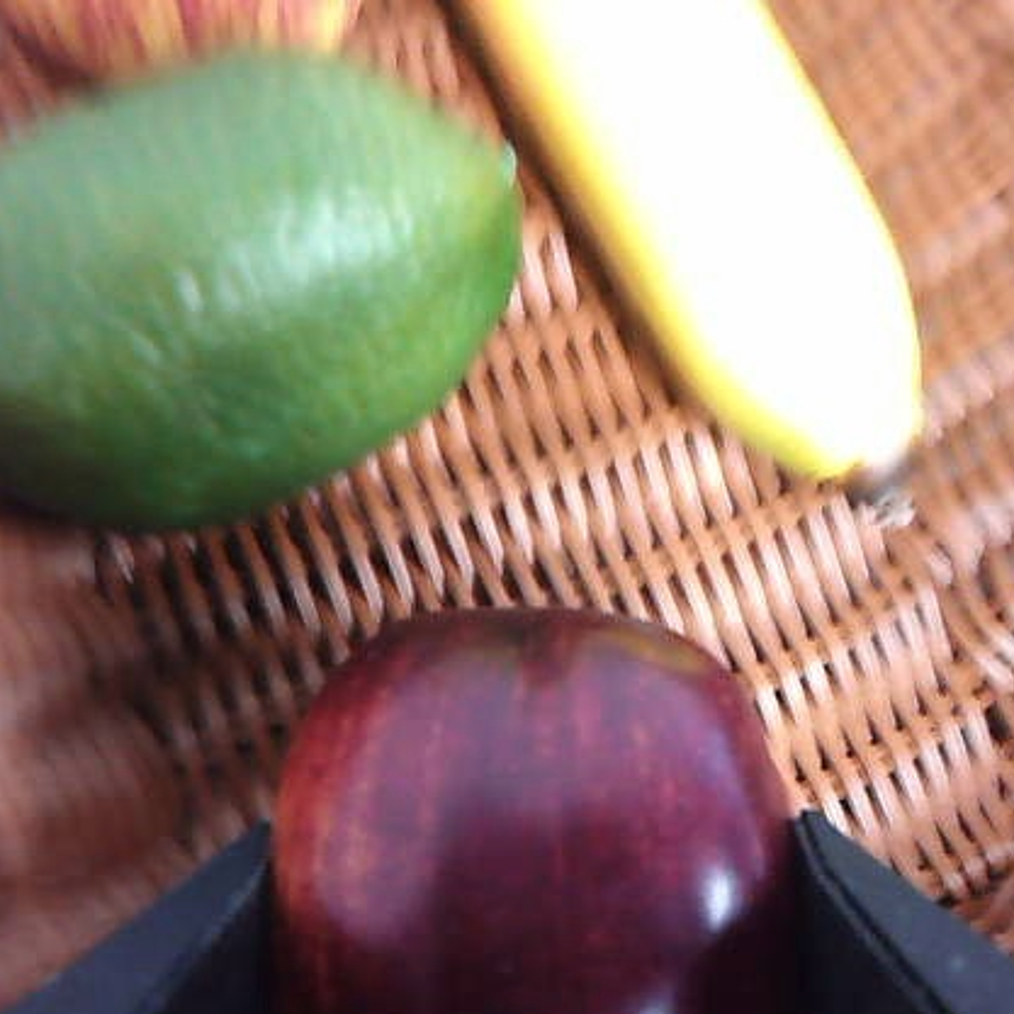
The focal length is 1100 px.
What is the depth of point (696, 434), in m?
0.19
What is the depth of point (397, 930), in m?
0.10
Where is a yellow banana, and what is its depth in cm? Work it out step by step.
Pixel: (677, 120)
Edges: (611, 269), (838, 137)
Size in pixels = sqrt((838 - 611)^2 + (269 - 137)^2) = 263 px
Real size: about 4.0 cm
Depth = focal length * real size / size in pixels = 1100 * 4.0 / 263 = 16.7 cm
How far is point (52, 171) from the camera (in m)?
0.13
